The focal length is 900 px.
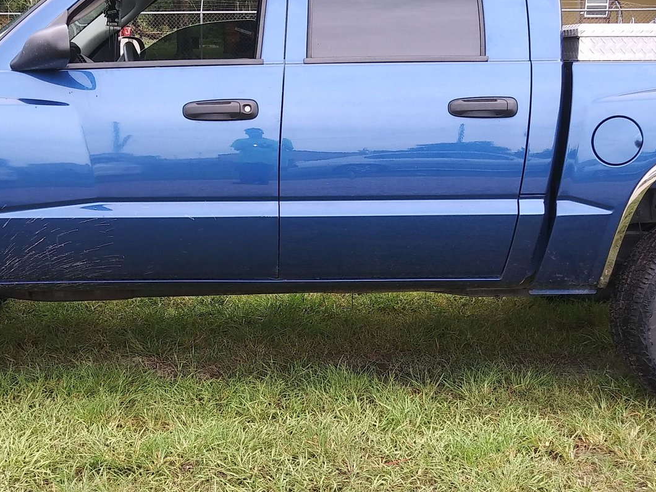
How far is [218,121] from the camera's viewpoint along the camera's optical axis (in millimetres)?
3504

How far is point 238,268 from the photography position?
3.69 m

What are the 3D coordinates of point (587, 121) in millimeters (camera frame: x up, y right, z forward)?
(469, 988, 3579)

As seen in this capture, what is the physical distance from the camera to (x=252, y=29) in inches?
148

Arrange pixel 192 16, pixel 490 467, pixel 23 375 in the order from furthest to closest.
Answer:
pixel 192 16 → pixel 23 375 → pixel 490 467

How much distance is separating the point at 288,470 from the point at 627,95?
1.92 m

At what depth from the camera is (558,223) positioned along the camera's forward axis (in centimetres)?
366

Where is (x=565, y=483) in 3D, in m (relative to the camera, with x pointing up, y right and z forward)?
(-0.85, 0.85, 3.23)

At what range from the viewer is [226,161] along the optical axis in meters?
3.52

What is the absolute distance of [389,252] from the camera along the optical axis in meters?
3.67

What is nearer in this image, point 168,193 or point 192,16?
point 168,193

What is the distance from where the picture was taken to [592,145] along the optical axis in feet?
11.8

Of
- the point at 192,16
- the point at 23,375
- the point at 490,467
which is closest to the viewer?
the point at 490,467

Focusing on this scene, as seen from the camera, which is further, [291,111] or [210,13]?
[210,13]

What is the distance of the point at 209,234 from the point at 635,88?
1.74 metres

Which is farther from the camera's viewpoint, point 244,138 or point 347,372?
point 347,372

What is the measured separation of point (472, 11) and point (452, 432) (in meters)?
1.67

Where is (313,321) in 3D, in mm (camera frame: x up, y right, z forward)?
(-426, -83, 5040)

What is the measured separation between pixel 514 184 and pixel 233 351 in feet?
5.54

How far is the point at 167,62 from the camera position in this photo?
359 cm

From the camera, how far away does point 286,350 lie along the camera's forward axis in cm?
456

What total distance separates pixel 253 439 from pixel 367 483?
52 cm

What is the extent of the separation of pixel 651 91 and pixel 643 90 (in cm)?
3
